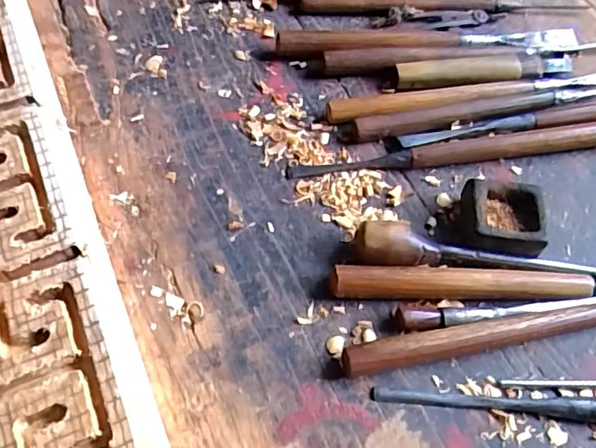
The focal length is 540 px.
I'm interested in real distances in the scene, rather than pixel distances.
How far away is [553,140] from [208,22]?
28.8cm

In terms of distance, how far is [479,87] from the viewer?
0.41 metres

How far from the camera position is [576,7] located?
1.546ft

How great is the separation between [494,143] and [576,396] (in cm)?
17.5

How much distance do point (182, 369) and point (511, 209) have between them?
229mm

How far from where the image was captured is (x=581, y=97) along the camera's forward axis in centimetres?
41.7

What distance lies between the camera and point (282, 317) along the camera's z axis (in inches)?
12.89

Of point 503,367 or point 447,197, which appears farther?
point 447,197

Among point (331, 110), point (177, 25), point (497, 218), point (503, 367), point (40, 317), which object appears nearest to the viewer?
point (40, 317)

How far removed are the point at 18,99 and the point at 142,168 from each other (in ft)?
0.30

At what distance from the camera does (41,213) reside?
0.32m

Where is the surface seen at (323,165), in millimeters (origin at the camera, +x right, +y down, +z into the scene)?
(18, -41, 381)

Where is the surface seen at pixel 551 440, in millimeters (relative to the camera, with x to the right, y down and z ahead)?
(140, 119, 298)

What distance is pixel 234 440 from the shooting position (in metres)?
0.29

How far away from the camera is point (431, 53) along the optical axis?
1.388 feet

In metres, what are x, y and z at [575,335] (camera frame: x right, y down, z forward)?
(0.168, 0.068, 0.327)

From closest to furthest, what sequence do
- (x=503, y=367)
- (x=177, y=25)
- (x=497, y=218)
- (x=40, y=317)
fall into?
(x=40, y=317)
(x=503, y=367)
(x=497, y=218)
(x=177, y=25)

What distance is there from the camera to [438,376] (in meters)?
0.31

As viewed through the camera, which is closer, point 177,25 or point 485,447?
point 485,447

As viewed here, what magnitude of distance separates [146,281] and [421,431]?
0.594ft

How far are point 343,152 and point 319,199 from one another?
0.140ft

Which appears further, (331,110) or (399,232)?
(331,110)

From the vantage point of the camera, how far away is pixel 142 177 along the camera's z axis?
371 mm
